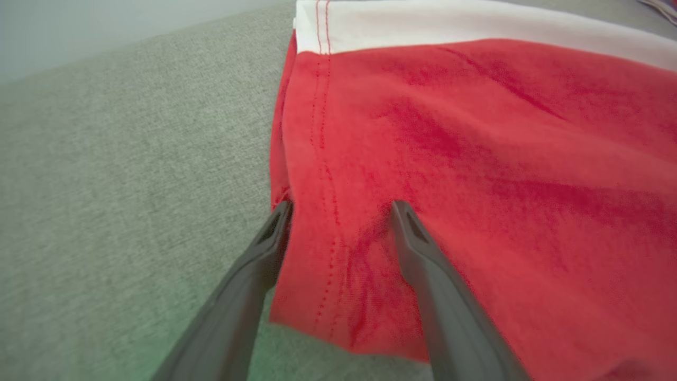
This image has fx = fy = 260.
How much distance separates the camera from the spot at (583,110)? 13cm.
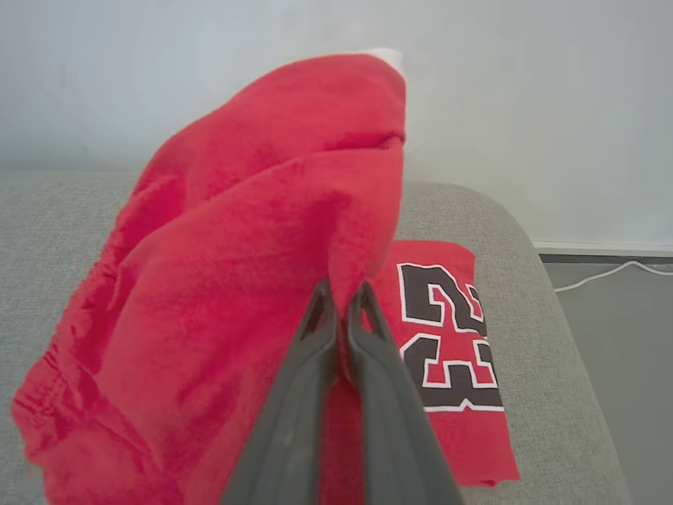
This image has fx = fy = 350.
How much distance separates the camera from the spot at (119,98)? 37cm.
